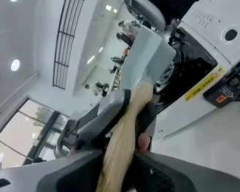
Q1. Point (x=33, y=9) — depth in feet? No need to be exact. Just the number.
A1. 10

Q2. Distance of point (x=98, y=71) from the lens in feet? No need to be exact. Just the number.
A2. 22

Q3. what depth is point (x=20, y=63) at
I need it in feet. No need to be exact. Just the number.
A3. 13

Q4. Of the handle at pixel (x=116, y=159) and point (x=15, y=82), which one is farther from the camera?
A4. point (x=15, y=82)

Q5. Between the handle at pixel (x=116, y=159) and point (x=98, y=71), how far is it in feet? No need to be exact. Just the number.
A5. 23

